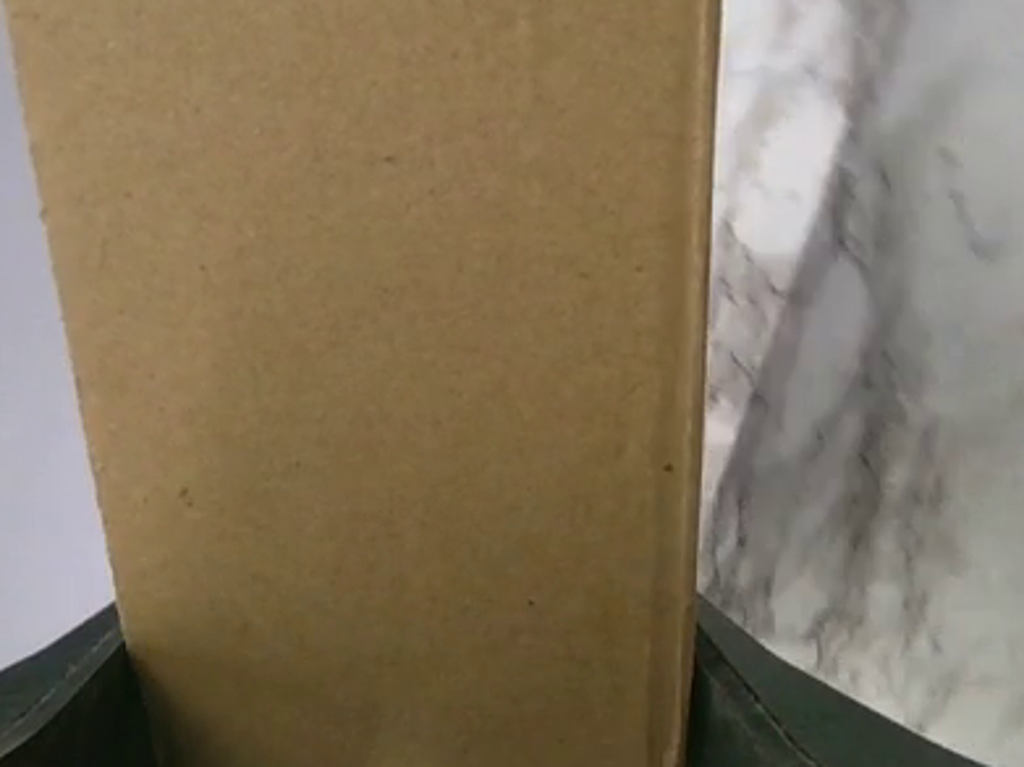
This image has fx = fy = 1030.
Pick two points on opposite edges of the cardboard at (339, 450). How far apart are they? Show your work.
Real size ≈ 5.8 cm
Opposite edges: (92, 450), (695, 450)
Size in the image = 695 - 92 = 603 px
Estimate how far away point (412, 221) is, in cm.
9.1
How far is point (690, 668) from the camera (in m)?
0.109
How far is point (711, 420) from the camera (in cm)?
40.9
